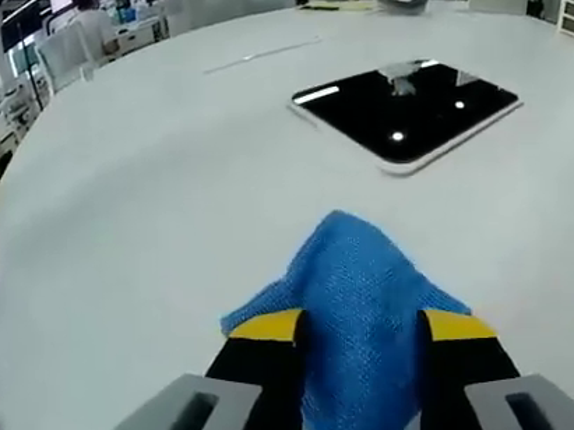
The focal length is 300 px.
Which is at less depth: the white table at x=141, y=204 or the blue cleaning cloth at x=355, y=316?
blue cleaning cloth
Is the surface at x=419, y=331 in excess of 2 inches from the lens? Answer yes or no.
Yes
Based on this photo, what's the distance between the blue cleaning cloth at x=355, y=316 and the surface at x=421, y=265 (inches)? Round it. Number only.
2
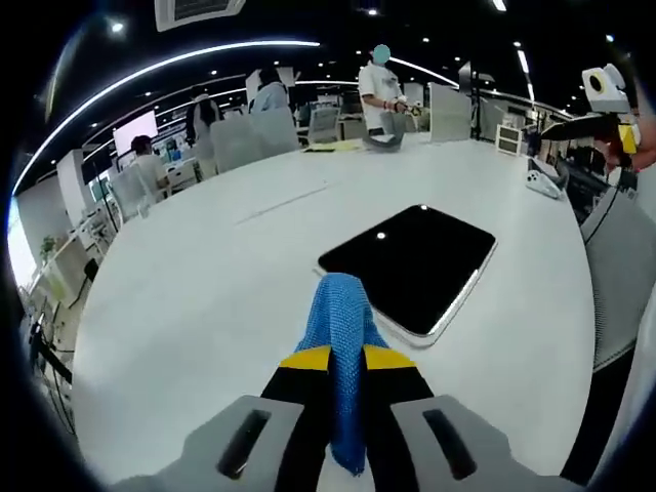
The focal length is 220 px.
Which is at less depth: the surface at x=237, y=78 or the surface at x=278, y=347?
surface at x=278, y=347
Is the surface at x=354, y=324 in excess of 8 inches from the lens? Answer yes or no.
No
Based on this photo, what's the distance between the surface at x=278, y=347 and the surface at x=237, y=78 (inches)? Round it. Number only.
264
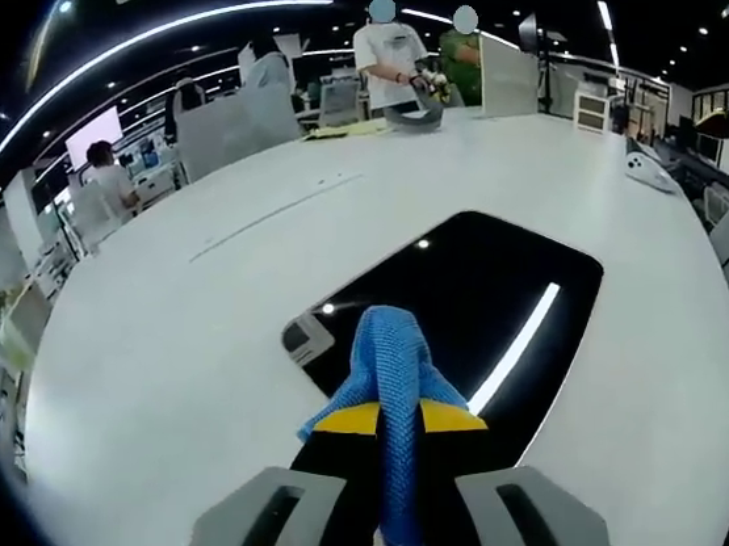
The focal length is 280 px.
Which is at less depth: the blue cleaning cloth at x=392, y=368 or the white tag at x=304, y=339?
blue cleaning cloth
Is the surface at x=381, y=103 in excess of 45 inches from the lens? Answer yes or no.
Yes
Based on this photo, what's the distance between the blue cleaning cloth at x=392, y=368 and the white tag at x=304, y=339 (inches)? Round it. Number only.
3
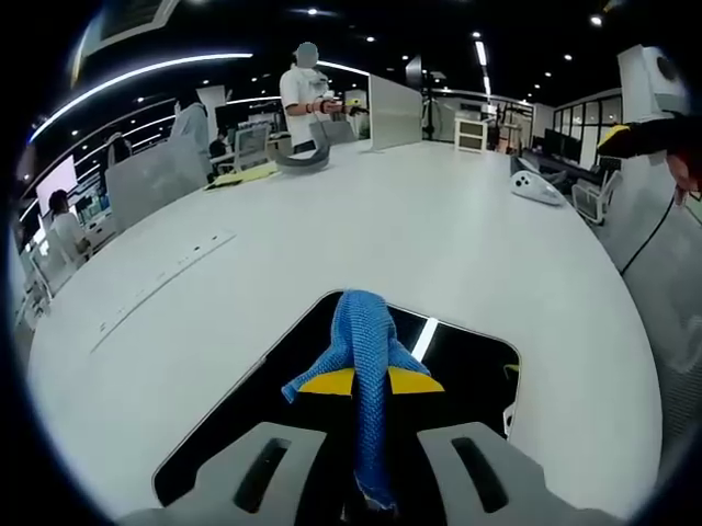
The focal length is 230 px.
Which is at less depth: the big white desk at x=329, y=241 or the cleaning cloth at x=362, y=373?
cleaning cloth
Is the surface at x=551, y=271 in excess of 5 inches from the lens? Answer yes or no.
Yes
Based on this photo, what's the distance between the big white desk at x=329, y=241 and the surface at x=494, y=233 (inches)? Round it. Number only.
9
